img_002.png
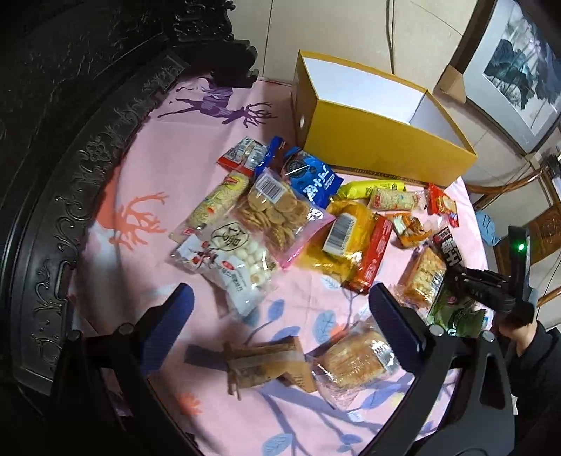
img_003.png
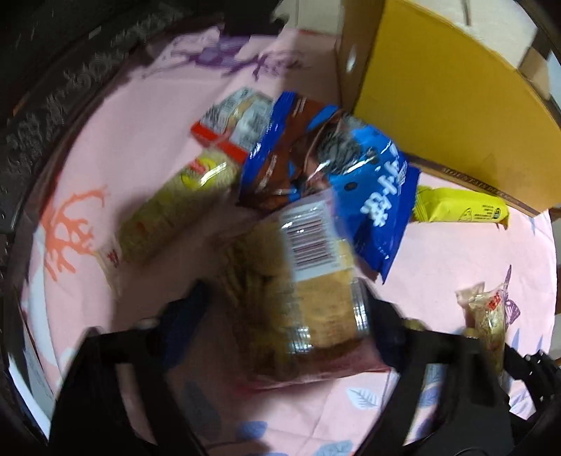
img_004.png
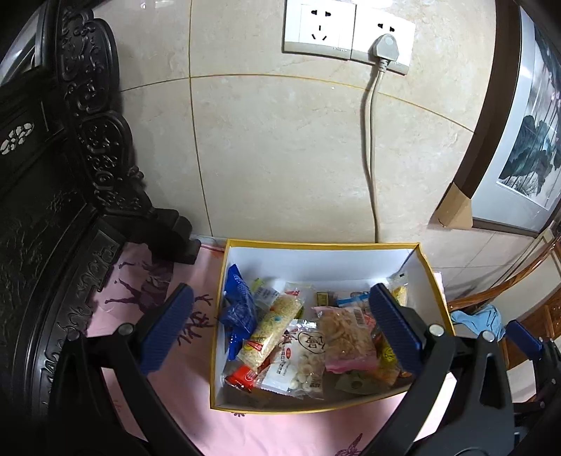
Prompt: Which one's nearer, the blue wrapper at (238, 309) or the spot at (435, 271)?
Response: The blue wrapper at (238, 309)

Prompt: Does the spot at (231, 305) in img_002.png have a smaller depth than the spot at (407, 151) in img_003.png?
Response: No

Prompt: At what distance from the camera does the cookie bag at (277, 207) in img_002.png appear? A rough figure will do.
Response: ~10 inches

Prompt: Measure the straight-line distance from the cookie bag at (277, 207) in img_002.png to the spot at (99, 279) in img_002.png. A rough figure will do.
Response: ~10 inches

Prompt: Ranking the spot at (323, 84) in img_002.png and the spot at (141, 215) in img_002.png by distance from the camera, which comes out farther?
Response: The spot at (323, 84) in img_002.png

